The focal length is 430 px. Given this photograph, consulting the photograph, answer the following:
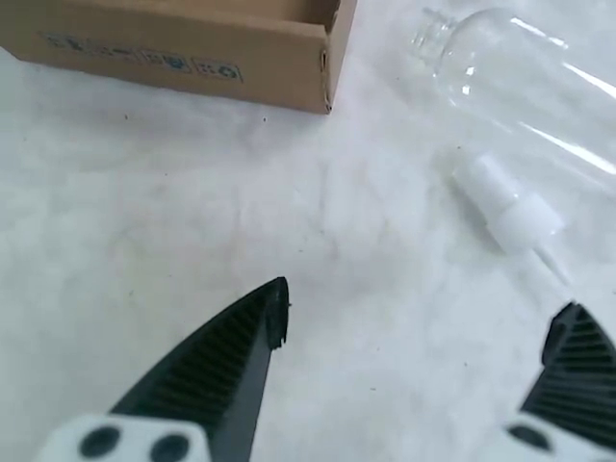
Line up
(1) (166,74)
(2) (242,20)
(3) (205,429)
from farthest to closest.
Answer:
(1) (166,74) > (2) (242,20) > (3) (205,429)

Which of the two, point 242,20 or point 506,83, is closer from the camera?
point 242,20

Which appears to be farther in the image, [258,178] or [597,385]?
[258,178]

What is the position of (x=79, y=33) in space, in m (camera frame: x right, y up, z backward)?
(-0.091, 0.076, -0.167)

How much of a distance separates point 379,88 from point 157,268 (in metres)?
0.126

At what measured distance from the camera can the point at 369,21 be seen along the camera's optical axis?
0.206m

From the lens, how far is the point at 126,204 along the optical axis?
0.621 ft

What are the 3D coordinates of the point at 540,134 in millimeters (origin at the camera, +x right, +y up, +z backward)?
(98, 42, -189)

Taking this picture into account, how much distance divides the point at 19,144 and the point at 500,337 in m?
0.224

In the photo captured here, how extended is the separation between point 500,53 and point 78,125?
19.6 centimetres

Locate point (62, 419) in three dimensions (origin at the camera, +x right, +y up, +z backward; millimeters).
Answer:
(-99, -73, -169)

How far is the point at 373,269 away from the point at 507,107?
0.310 ft

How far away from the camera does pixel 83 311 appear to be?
0.179m

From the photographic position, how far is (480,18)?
0.665 feet

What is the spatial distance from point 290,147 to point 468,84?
85 mm

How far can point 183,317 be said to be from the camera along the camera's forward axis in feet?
0.580

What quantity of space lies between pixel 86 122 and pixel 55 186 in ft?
0.106

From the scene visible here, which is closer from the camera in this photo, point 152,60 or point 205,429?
point 205,429

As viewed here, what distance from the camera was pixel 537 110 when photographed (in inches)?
7.56

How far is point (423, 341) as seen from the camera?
6.75 inches

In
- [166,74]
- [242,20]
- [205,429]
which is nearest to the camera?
[205,429]

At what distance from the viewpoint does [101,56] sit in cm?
18.0

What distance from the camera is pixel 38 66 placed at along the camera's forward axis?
206 millimetres
